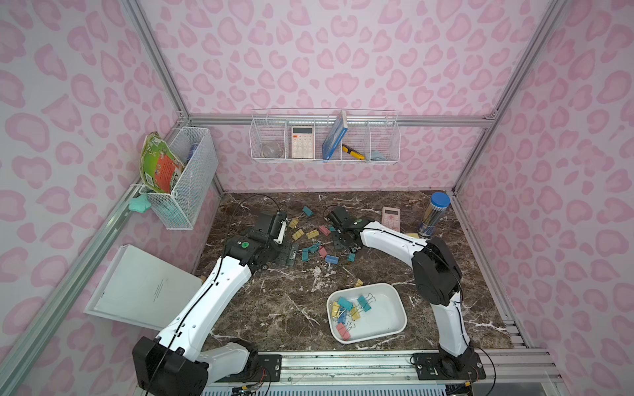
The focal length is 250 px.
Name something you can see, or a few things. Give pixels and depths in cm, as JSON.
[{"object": "pencil jar blue lid", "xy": [440, 201], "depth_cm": 92.7}]
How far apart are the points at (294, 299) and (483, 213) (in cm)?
88.3
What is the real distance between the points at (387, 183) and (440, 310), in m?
0.778
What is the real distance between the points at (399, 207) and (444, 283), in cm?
65.3
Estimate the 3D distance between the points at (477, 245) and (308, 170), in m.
0.826
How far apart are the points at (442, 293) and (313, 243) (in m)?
0.593
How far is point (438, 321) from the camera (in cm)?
61.6
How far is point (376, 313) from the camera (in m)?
0.855
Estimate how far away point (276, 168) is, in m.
1.175
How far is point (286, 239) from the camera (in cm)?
105.5
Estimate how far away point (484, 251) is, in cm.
106.2
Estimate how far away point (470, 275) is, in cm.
94.2
